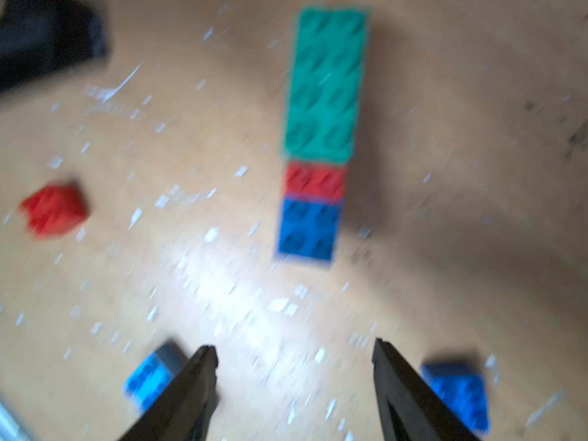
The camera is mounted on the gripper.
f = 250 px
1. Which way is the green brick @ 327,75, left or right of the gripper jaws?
Hmm, right.
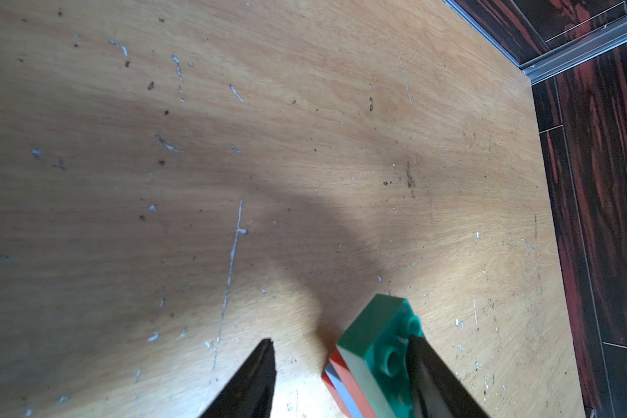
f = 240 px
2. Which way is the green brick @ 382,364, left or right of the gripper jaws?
Hmm, right.
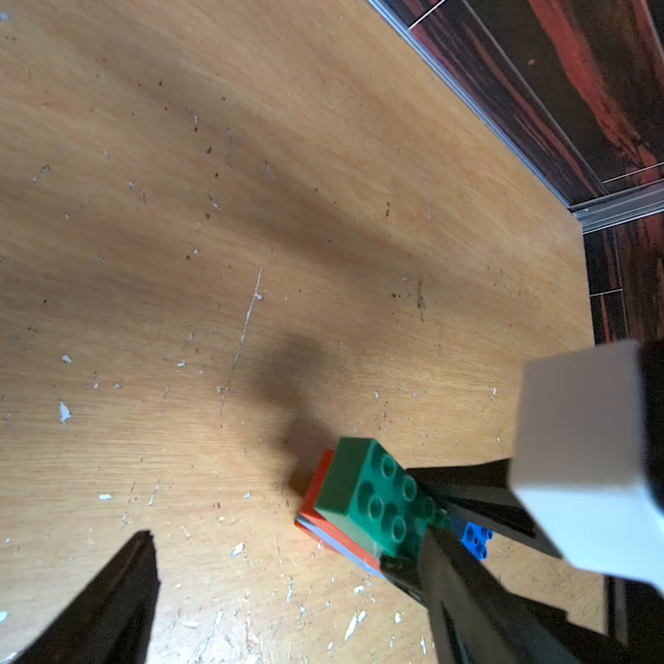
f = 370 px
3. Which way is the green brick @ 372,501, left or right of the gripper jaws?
Hmm, right.
